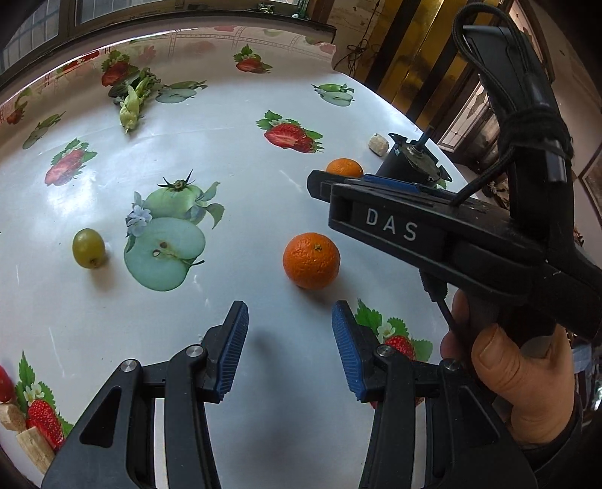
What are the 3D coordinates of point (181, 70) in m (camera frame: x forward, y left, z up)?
(0.292, 0.192, 0.315)

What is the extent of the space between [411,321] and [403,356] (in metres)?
0.106

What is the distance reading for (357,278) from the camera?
0.553ft

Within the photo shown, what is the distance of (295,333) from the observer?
13.8cm

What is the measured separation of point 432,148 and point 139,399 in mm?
361

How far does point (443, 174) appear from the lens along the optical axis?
0.185 meters

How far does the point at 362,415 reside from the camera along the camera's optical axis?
0.381ft

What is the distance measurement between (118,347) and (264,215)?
14.1cm

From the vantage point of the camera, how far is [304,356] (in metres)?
0.131

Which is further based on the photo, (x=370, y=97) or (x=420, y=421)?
(x=370, y=97)

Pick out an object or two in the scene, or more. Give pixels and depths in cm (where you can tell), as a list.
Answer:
- leafy green vegetable (131, 101): 18.6 cm
- green grape-like fruit (88, 248)
- pale chunk (378, 144): 25.9 cm
- black motor (408, 161): 17.8 cm

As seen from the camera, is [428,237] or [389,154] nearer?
[428,237]

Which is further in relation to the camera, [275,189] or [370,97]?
[370,97]

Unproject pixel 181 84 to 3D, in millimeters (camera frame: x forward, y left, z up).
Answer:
(274, 172, 259)

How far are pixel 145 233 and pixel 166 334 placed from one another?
0.247 feet

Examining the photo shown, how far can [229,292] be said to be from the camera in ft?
0.463

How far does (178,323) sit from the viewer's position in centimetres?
12.2

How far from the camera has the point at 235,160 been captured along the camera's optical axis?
0.202 meters
